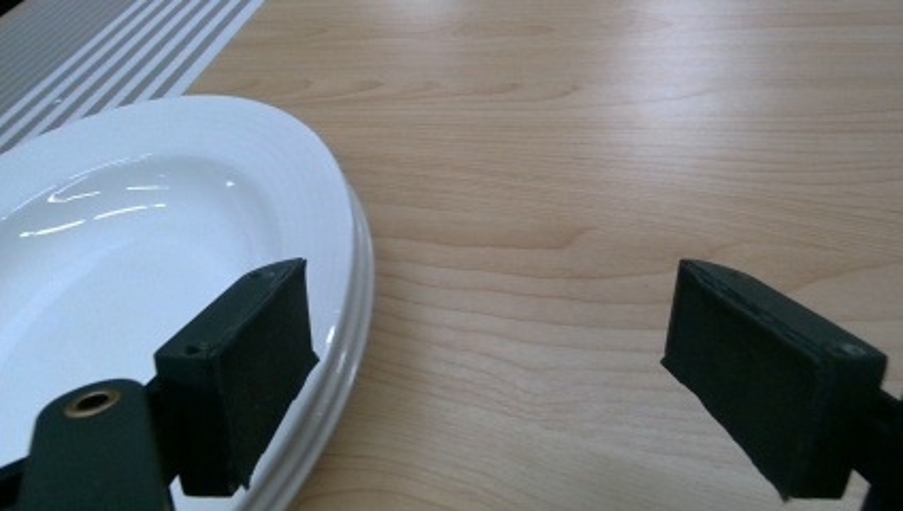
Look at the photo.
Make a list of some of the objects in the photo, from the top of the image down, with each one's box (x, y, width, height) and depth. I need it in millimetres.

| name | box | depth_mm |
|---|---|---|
| striped placemat | [0, 0, 262, 151] | 386 |
| white plate | [0, 96, 373, 413] | 201 |

